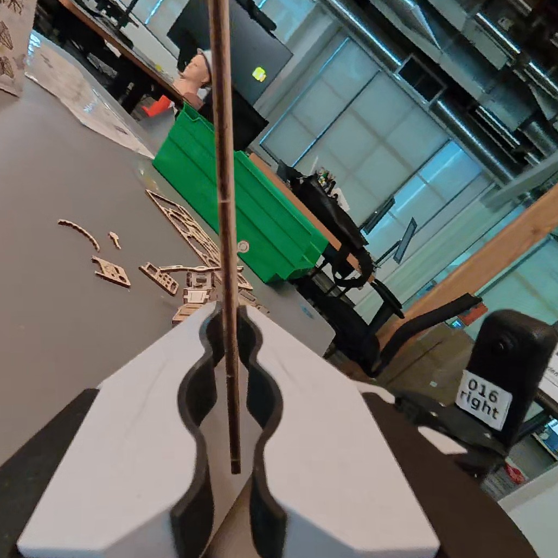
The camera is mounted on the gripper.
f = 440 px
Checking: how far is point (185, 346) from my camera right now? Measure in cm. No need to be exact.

11 centimeters

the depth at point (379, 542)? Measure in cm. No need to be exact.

6 centimeters

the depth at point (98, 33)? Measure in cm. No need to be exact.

230 centimeters

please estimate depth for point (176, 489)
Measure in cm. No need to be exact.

7 centimeters

